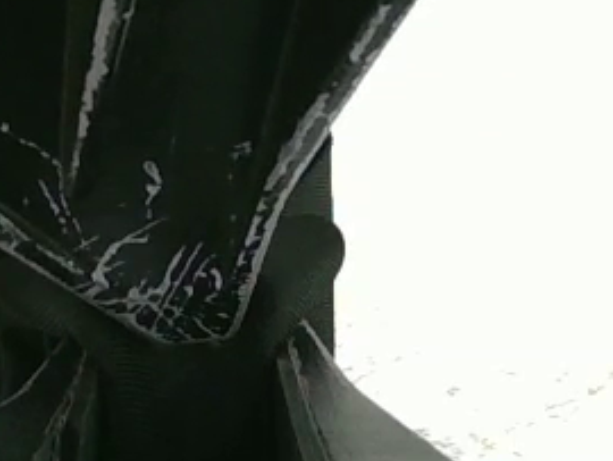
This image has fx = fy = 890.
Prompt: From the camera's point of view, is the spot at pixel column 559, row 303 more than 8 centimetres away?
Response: yes

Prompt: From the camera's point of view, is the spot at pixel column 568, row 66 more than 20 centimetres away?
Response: no

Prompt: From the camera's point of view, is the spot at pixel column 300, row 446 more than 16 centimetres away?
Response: no

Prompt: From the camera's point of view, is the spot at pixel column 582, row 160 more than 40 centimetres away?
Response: no

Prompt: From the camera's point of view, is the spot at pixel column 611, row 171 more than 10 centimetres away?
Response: yes

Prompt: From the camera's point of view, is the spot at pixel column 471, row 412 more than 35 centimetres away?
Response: no

